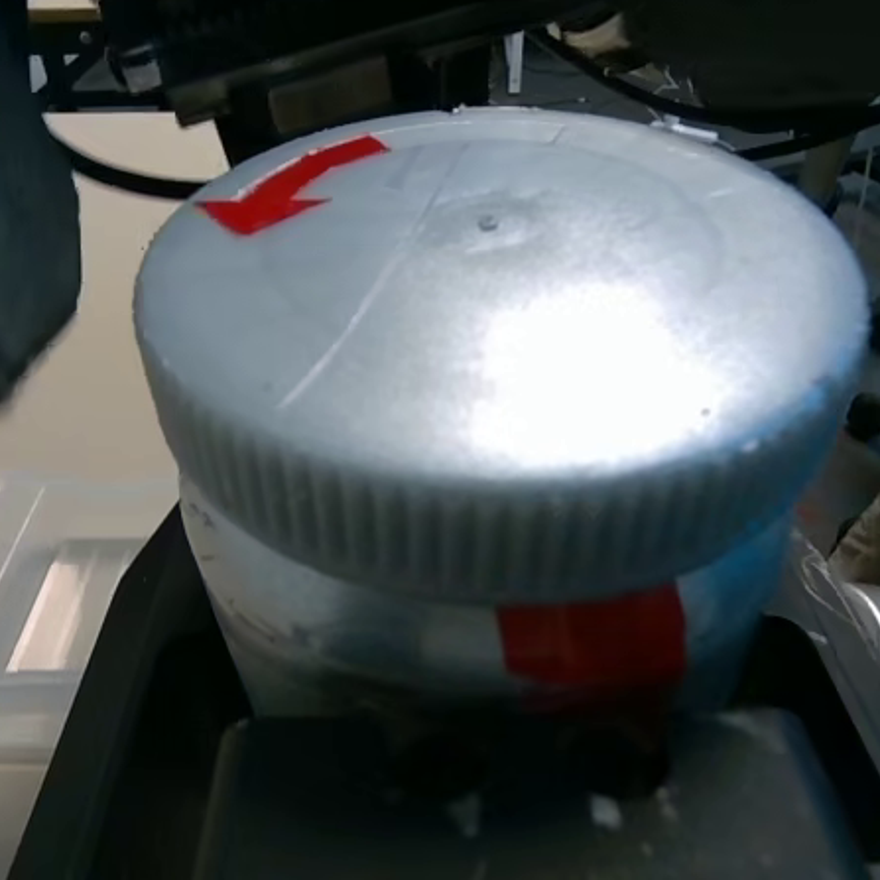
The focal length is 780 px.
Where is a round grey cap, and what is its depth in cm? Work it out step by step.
Location: (538, 357)
Opposite edges: (142, 355), (859, 355)
Apparent span = 859 - 142 = 717 px
Actual span ~ 5.8 cm
Distance from the camera = focal length * actual span / apparent span = 780 * 5.8 / 717 = 6.3 cm
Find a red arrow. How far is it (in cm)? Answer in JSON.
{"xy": [270, 201], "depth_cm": 7.8}
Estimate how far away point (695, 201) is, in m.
0.074
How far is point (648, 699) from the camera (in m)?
0.067
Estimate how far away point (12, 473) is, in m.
0.345
